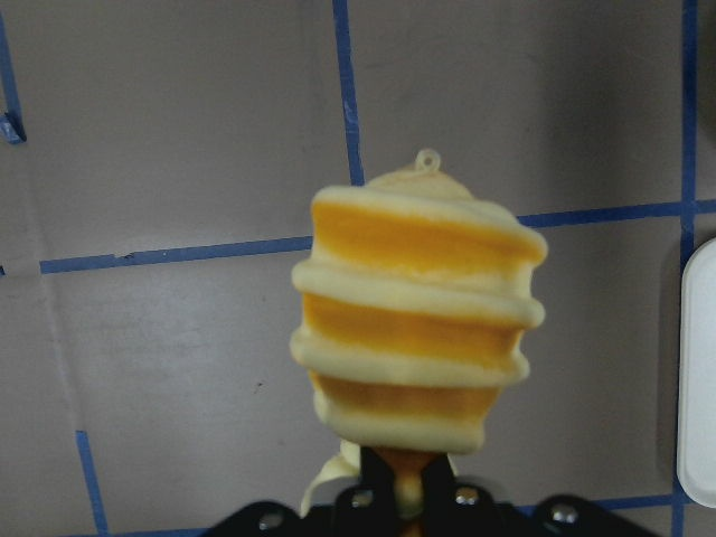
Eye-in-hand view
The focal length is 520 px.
Say the depth of the bread at (421,335). Give it in millimeters. Format: JSON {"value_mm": 113}
What's the range from the camera to the spot at (335,96) in millimeters? Format: JSON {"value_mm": 369}
Given the spot at (520,375) and the spot at (291,243), return the one closer to the camera. Format: JSON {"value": "spot at (520,375)"}
Depth to the spot at (516,204), please. Give it in millimeters. Format: JSON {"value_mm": 381}
I want to know how far the bread at (421,335) is from the spot at (43,487). Give it in millimeters. Format: JSON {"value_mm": 465}
Find which of the spot at (168,18) and the spot at (121,398) lies farther from the camera. Format: JSON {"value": "spot at (121,398)"}
What's the z-distance of the spot at (43,487) from the camera in millimeters? Format: JSON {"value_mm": 437}
